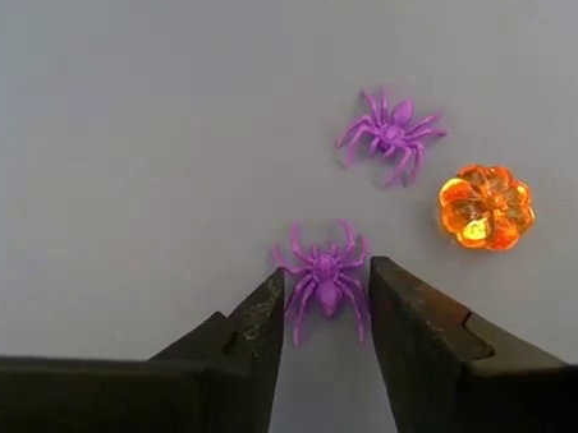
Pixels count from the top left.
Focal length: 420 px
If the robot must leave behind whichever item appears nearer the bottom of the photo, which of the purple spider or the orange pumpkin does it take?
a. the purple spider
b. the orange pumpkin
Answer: b
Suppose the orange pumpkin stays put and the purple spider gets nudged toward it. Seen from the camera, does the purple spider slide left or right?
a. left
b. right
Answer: b
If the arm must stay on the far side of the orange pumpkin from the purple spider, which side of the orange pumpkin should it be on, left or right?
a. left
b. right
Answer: b
